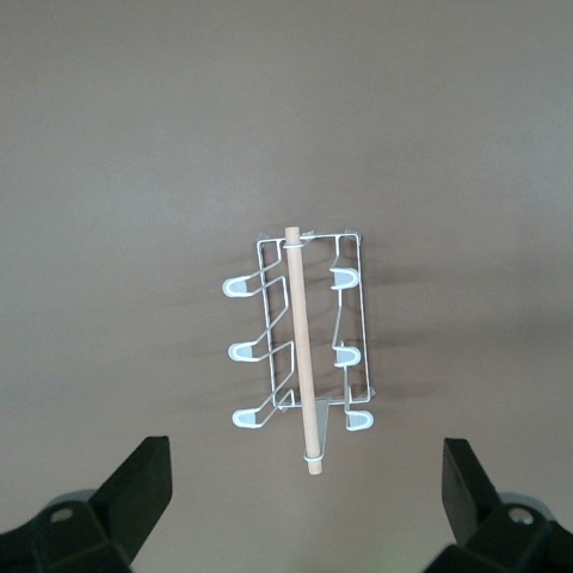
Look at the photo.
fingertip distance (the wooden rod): 29.7 centimetres.
